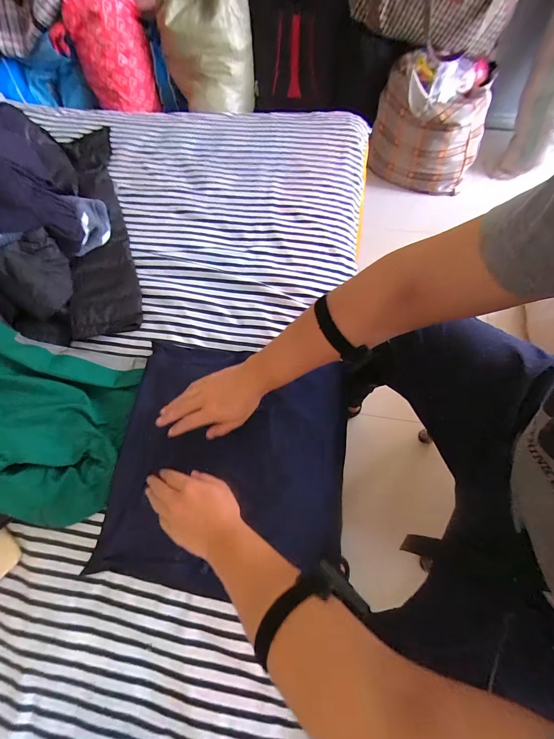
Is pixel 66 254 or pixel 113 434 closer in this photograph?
pixel 113 434

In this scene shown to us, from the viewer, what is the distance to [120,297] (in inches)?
24.89

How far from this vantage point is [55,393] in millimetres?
517

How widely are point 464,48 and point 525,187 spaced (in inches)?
22.49

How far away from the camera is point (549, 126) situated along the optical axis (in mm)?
1187

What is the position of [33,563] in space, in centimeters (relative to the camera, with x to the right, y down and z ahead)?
(-38.1, 30.4, 48.9)

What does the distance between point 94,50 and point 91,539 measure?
167.6 centimetres

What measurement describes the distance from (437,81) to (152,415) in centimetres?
148.4

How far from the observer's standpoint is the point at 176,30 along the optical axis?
1.113 meters

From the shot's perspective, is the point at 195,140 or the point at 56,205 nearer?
the point at 56,205

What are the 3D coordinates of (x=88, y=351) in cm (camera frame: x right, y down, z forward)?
(-35.3, -3.4, 58.5)

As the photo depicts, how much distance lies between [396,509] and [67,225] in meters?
1.107

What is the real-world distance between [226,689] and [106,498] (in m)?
0.316

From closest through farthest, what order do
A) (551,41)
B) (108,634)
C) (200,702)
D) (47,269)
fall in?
(200,702), (108,634), (47,269), (551,41)

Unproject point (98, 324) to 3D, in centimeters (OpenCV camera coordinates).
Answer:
(-34.3, -8.7, 60.2)

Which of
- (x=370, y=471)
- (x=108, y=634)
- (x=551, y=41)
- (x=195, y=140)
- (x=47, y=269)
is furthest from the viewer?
(x=551, y=41)

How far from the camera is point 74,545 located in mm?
496

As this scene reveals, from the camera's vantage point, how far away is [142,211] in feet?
2.435

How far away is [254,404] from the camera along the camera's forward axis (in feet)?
1.576

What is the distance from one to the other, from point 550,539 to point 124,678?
55.9 cm

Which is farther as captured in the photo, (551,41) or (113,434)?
(551,41)

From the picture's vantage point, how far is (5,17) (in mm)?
1181

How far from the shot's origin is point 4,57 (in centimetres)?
124.4
